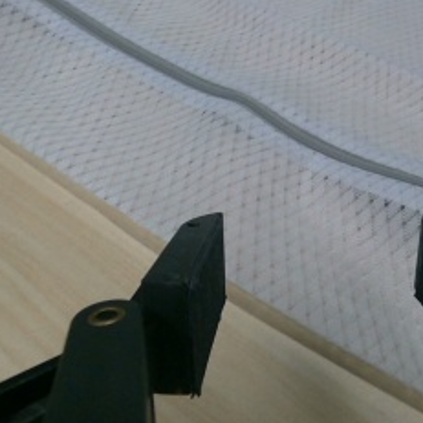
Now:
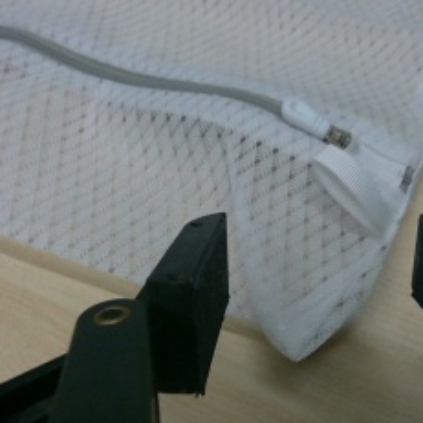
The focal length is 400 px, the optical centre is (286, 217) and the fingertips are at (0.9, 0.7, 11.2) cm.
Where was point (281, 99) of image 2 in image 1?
out of view
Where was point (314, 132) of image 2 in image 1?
out of view
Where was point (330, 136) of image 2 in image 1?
out of view
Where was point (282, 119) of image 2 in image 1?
out of view
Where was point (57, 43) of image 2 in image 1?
[276, 111]
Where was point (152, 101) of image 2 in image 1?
[370, 184]
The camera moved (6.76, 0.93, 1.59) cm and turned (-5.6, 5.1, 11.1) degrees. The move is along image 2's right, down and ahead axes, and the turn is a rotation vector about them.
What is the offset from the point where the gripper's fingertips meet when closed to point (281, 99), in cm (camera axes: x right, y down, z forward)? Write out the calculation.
In image 1: out of view, so can't triangulate
Depth ≈ 15.9 cm
Right of the camera = (x − centre x) × depth ÷ focal length = (281 − 286) × 15.9 ÷ 400 = -0.2 cm
Down from the camera = (y − centre y) × depth ÷ focal length = (99 − 217) × 15.9 ÷ 400 = -4.7 cm
Offset = (right, down, depth) − fingertips = (-0.2, -4.7, 15.9) − (0.9, 0.7, 11.2) = (-1.1, -5.4, 4.7) cm
Between the fingers? no
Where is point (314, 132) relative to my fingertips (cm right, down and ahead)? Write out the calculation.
In image 1: out of view, so can't triangulate
Depth ≈ 13.9 cm
Right of the camera = (x − centre x) × depth ÷ focal length = (314 − 286) × 13.9 ÷ 400 = 1.0 cm
Down from the camera = (y − centre y) × depth ÷ focal length = (132 − 217) × 13.9 ÷ 400 = -3.0 cm
Offset = (right, down, depth) − fingertips = (1.0, -3.0, 13.9) − (0.9, 0.7, 11.2) = (0.1, -3.7, 2.7) cm
Between the fingers? no
